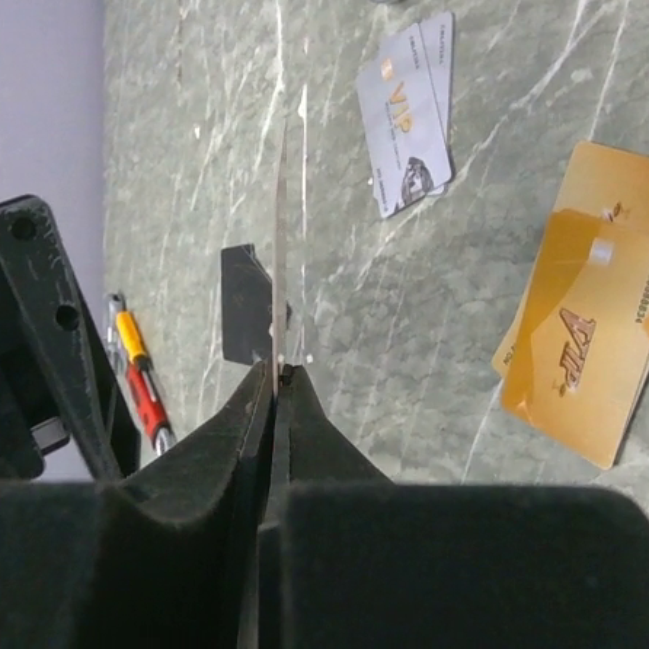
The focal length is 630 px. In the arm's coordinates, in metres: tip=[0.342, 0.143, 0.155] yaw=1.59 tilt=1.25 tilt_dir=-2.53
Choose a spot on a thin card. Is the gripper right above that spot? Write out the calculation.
Thin card: at (603, 274)
Spot straight below the gripper: (633, 357)
Error right in the image ≈ -0.010 m
Error up in the image ≈ 0.030 m
Image right, in the arm's axes = (cos(yaw), sin(yaw)) = (cos(1.59), sin(1.59)) = (-0.019, 1.000)
Image up, in the arm's axes = (-sin(yaw), cos(yaw)) = (-1.000, -0.019)
Move = error right × image right + error up × image up = -0.010 × (-0.019, 1.000) + 0.030 × (-1.000, -0.019) = (-0.030, -0.011) m
New position = tip + move = (0.342, 0.143) + (-0.030, -0.011) = (0.312, 0.132) m
Length of the move = √((-0.030)² + (-0.011)²) = 0.032 m
Lined up (within 0.02 m)? 0.032 ≥ 0.02, so no
